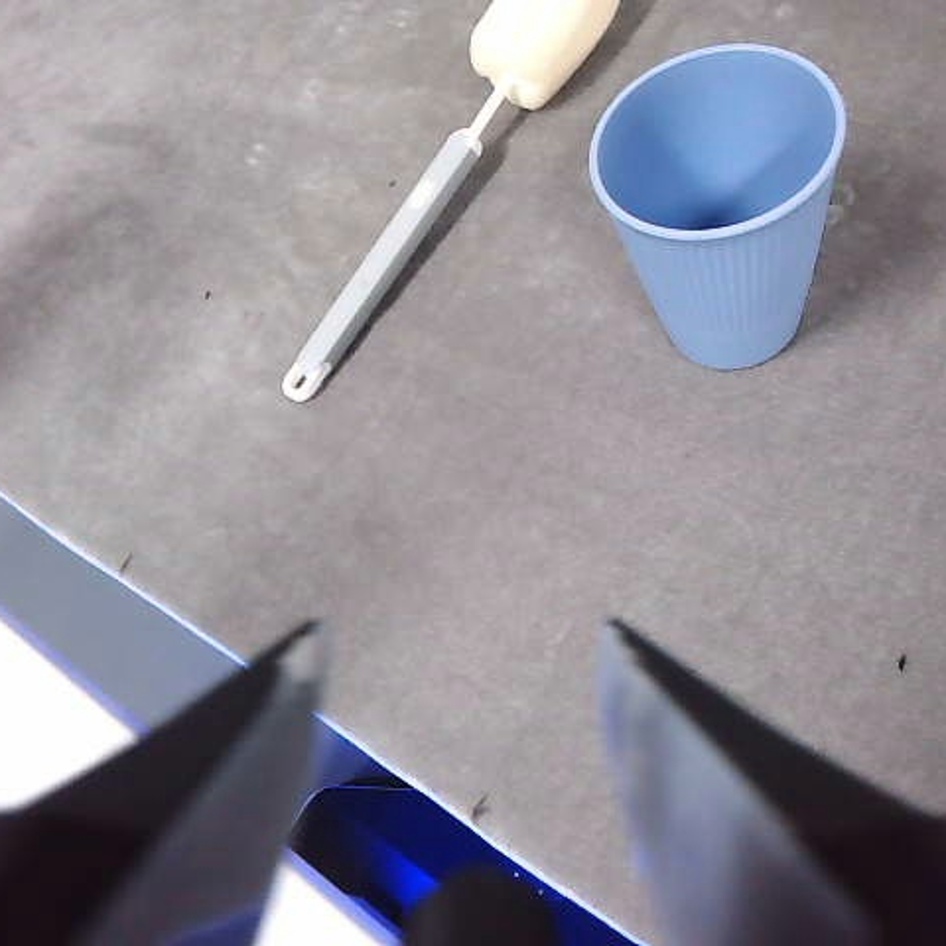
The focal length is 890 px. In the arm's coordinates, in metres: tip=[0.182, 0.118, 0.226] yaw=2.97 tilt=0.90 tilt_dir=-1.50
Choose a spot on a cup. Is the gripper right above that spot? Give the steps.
Cup: at (714, 156)
Spot straight below the gripper: (634, 825)
Gap right in the image ≈ 0.059 m
Gap up in the image ≈ 0.234 m
Image right, in the arm's axes = (cos(yaw), sin(yaw)) = (cos(2.97), sin(2.97)) = (-0.985, 0.171)
Image up, in the arm's axes = (-sin(yaw), cos(yaw)) = (-0.171, -0.985)
Move = gap right · image right + gap up · image up = 0.059 · (-0.985, 0.171) + 0.234 · (-0.171, -0.985) = (-0.098, -0.220) m
New position = tip + move = (0.182, 0.118) + (-0.098, -0.220) = (0.084, -0.102) m
Distance to move = √((-0.098)² + (-0.220)²) = 0.241 m
Lined up (within 0.02 m)? 0.241 ≥ 0.02, so no
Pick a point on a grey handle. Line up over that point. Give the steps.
Grey handle: at (456, 158)
Spot straight below the gripper: (634, 825)
Gap right in the image ≈ -0.061 m
Gap up in the image ≈ 0.316 m
Image right, in the arm's axes = (cos(yaw), sin(yaw)) = (cos(2.97), sin(2.97)) = (-0.985, 0.171)
Image up, in the arm's axes = (-sin(yaw), cos(yaw)) = (-0.171, -0.985)
Move = gap right · image right + gap up · image up = -0.061 · (-0.985, 0.171) + 0.316 · (-0.171, -0.985) = (0.006, -0.322) m
New position = tip + move = (0.182, 0.118) + (0.006, -0.322) = (0.188, -0.204) m
Distance to move = √(0.006² + (-0.322)²) = 0.322 m
Lined up before moving (within 0.02 m)? 0.322 ≥ 0.02, so no
